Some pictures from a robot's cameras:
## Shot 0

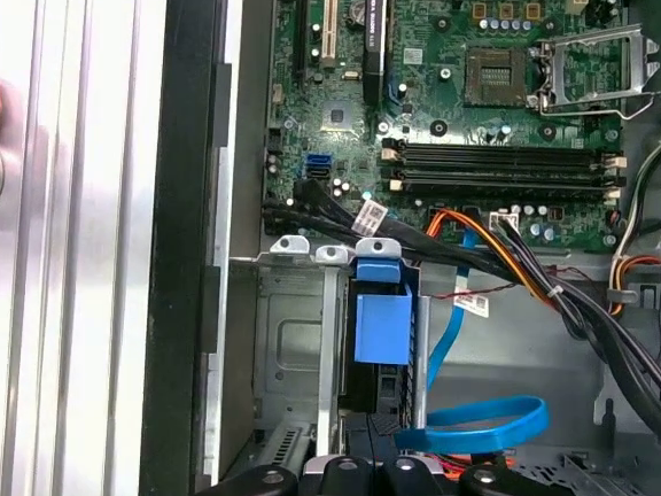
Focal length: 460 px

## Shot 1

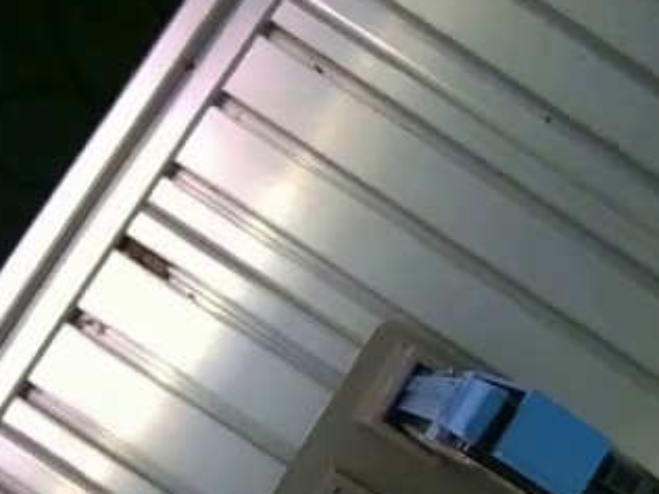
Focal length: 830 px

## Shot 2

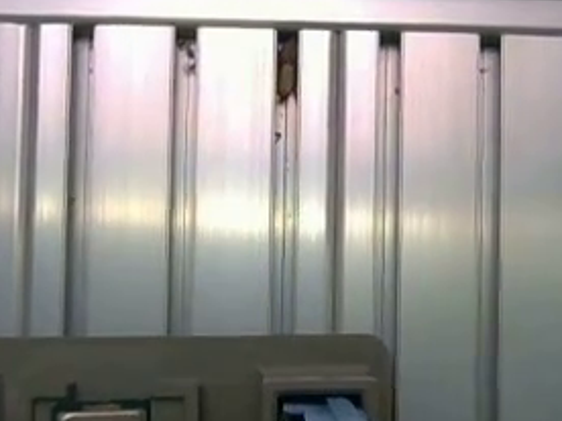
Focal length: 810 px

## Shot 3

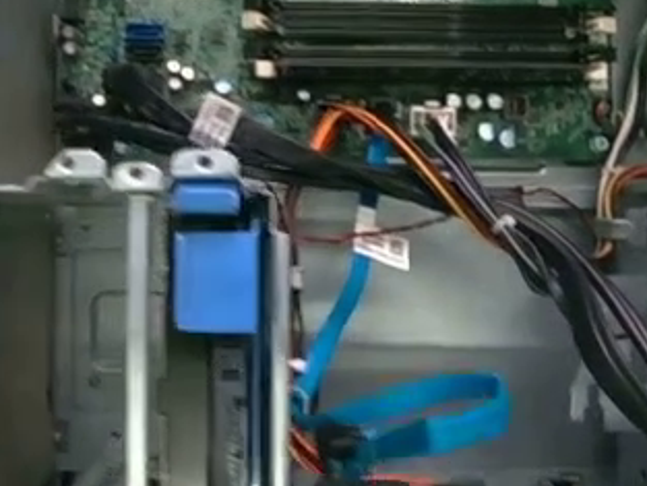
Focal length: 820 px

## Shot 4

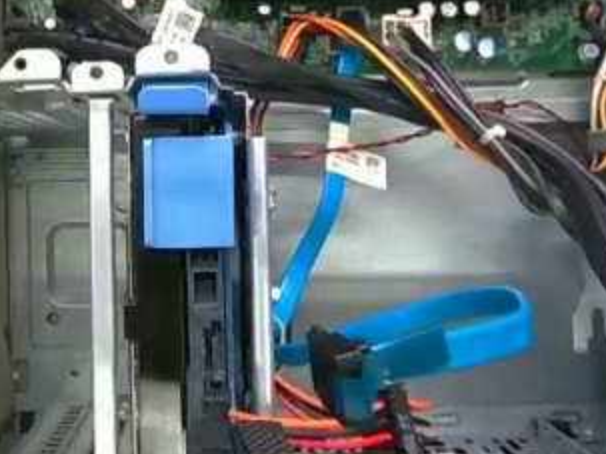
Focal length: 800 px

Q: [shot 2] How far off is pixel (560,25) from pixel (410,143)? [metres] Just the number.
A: 0.077
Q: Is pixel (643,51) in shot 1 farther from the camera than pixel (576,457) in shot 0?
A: Yes
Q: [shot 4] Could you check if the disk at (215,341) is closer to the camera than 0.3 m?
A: Yes
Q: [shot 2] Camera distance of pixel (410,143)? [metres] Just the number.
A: 0.321
